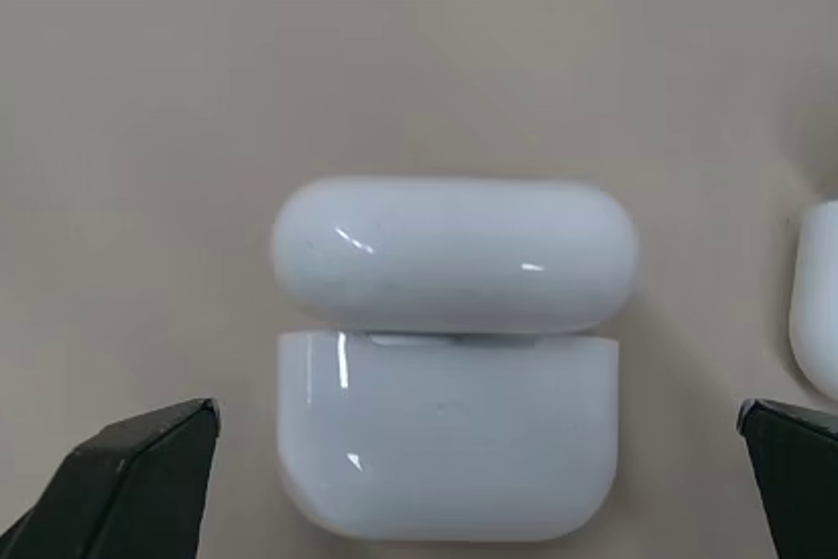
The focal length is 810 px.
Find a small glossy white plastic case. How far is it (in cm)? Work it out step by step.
Location: (438, 417)
Edges: (450, 538), (455, 178)
Size in pixels = sqrt((455 - 450)^2 + (538 - 178)^2) = 360 px
True size ≈ 4.7 cm
Distance = focal length * true size / size in pixels = 810 * 4.7 / 360 = 10.6 cm
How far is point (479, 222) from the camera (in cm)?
9.5
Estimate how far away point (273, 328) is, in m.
0.12
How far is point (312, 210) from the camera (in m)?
0.10
